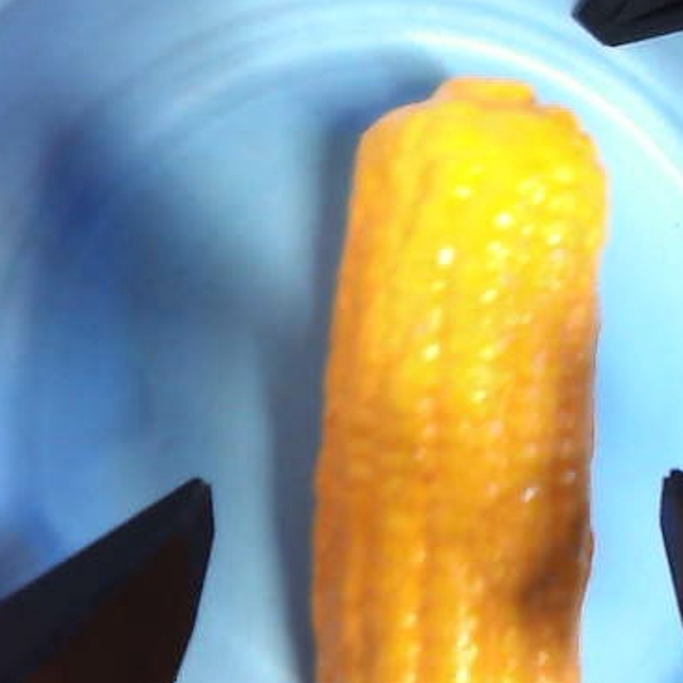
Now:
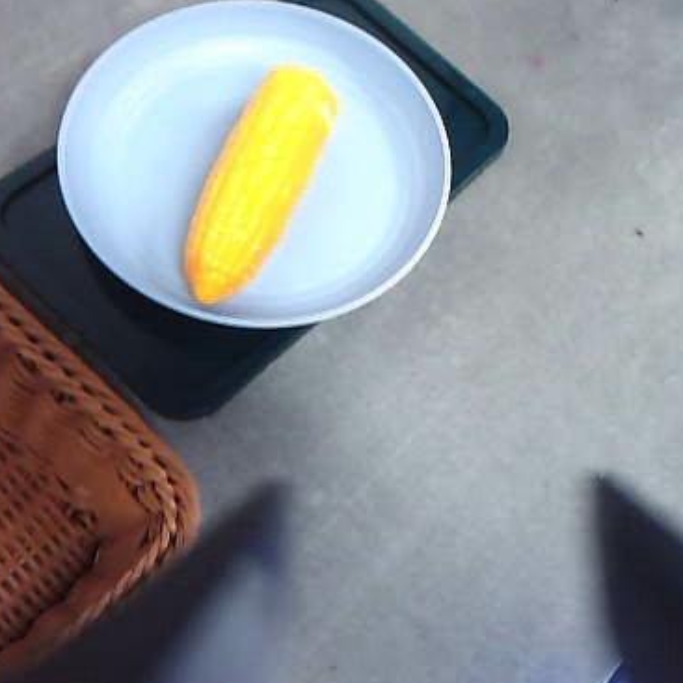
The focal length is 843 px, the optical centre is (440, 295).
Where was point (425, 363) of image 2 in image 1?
hidden
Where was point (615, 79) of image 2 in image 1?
out of view
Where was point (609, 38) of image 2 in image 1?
out of view
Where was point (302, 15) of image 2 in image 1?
out of view
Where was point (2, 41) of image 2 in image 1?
out of view
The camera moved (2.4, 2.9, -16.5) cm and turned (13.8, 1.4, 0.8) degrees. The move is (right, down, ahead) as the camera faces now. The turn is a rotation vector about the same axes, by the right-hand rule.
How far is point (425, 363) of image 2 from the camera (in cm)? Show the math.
Match in image 1: hidden, so can't triangulate
Depth by eye ≈ 45.1 cm
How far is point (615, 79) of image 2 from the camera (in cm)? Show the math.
Match in image 1: out of view, so can't triangulate
Depth by eye ≈ 56.5 cm
